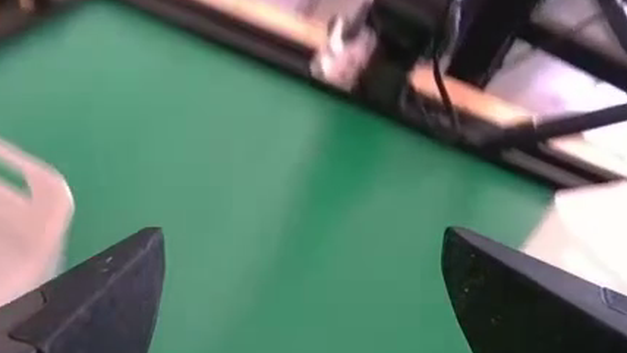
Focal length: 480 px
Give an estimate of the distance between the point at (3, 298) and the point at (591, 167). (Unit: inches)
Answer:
24.9 in
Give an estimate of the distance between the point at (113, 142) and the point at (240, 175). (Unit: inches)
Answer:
4.5 in
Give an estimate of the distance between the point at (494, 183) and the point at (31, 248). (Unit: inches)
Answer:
18.1 in
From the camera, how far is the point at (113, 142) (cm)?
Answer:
39.3 cm
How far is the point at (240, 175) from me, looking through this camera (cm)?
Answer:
41.9 cm
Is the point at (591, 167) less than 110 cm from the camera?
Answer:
yes
